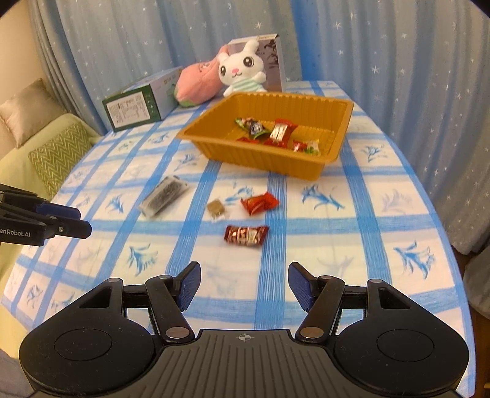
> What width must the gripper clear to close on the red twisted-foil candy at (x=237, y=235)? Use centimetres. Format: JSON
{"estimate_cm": 2.2}
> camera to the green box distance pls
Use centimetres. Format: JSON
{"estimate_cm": 58.0}
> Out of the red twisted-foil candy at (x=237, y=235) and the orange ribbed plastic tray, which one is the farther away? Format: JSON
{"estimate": "orange ribbed plastic tray"}
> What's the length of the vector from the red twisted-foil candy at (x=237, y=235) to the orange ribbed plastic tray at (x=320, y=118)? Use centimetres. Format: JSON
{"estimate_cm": 30.2}
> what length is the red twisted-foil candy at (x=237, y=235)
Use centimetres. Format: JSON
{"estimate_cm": 5.0}
